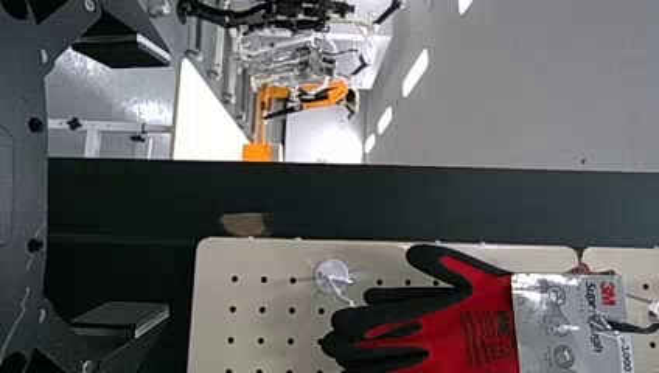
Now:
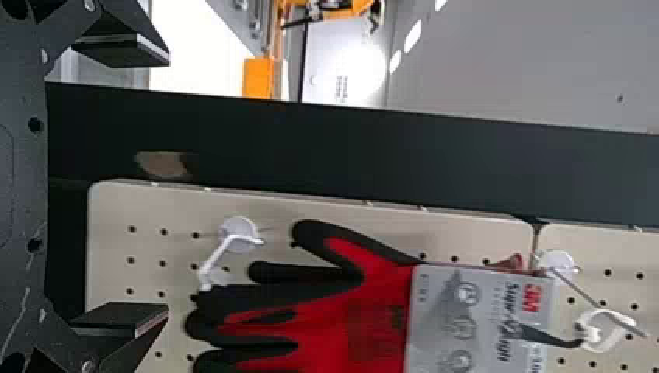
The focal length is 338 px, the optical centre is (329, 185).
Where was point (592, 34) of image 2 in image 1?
[544, 111]
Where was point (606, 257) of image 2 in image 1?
[640, 273]
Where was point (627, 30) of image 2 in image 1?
[571, 106]
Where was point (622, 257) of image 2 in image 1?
[652, 272]
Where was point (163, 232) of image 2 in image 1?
[263, 279]
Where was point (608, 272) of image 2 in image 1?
[646, 286]
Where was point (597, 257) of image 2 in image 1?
[633, 274]
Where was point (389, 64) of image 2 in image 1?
[364, 146]
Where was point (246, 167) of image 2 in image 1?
[323, 220]
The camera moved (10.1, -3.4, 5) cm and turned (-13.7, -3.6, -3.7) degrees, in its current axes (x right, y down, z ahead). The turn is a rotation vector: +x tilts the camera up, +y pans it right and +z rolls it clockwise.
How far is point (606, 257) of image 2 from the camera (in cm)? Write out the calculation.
Same point in image 1: (640, 273)
Lens distortion: small
Corrected for the turn = (640, 273) rotated by (13.7, 3.6, 3.7) degrees = (664, 214)
Parallax in x = 664 - 606 = 58 px
Pixels from centre = 664 - 329 = 335 px
Depth = (focal length × move right - pixels from centre × move ahead) / parallax = (338 × 10.1 - 335 × 5) / 58 = (3413.8 - 1675) / 58 = 1738.8 / 58 = 30.0 cm
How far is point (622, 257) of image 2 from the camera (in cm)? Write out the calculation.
Same point in image 1: (652, 272)
Lens distortion: small
Corrected for the turn = (652, 272) rotated by (13.7, 3.6, 3.7) degrees = (677, 214)
Parallax in x = 677 - 622 = 55 px
Pixels from centre = 677 - 329 = 348 px
Depth = (focal length × move right - pixels from centre × move ahead) / parallax = (338 × 10.1 - 348 × 5) / 55 = (3413.8 - 1740) / 55 = 1673.8 / 55 = 30.4 cm
